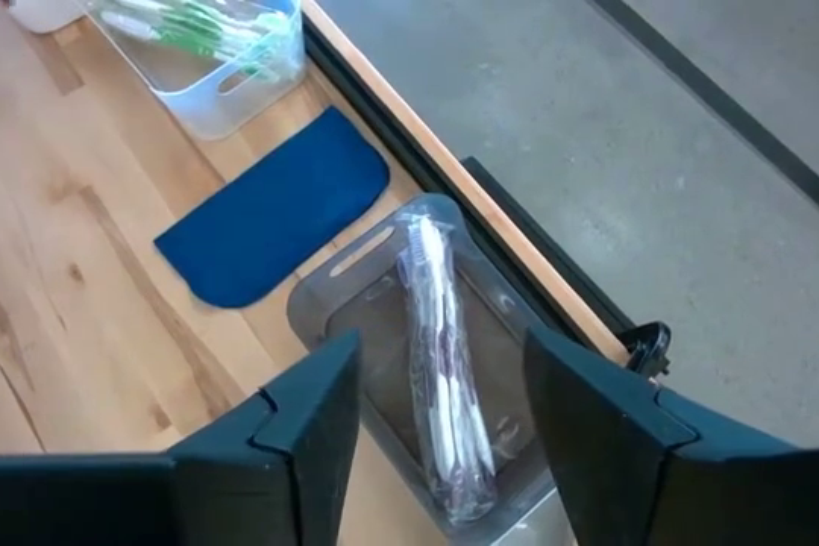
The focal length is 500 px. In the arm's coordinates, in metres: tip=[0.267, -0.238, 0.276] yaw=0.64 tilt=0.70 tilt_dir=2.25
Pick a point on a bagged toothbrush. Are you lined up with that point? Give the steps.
Bagged toothbrush: pixel (451, 431)
Going straight down, the gripper lands at: (435, 411)
Offset right in the image ≈ 0.010 m
Offset up in the image ≈ -0.013 m
Image right, in the arm's axes = (cos(yaw), sin(yaw)) = (cos(0.64), sin(0.64)) = (0.802, 0.597)
Image up, in the arm's axes = (-sin(yaw), cos(yaw)) = (-0.597, 0.802)
Move = offset right · image right + offset up · image up = 0.010 · (0.802, 0.597) + (-0.013) · (-0.597, 0.802) = (0.016, -0.004) m
Target = tip + move = (0.267, -0.238) + (0.016, -0.004) = (0.283, -0.242) m
Length of the move = √(0.016² + (-0.004)²) = 0.016 m
Lined up (within 0.02 m)? 0.016 < 0.02, so yes
